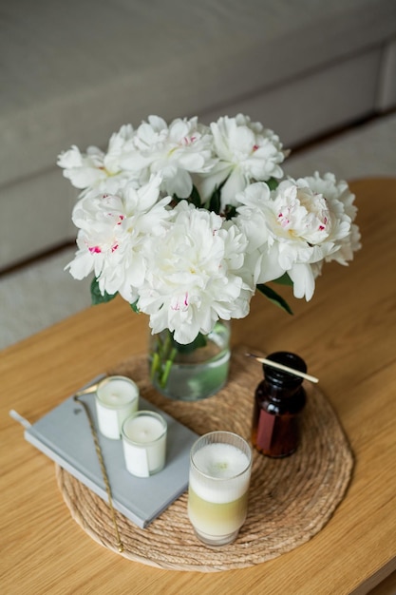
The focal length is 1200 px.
Query: Please tell me how long the gray notebook is. Roughly is fine.
Result: about 0.2 m
Query: Guess how far the white peony bouquet is from the lens. Roughly is fine.
Result: about 1.3 m
Query: Wider than 0.1 m? I mean the matcha latte drink. Write 1 for yes and 0 for no.
Result: 0
Query: Teleop here, how wide is the white peony bouquet so I can set the jaws? Roughly is fine.
Result: about 0.3 m
Query: In the real world, how wide is the braided straw trivet? Roughly is fine.
Result: about 0.3 m
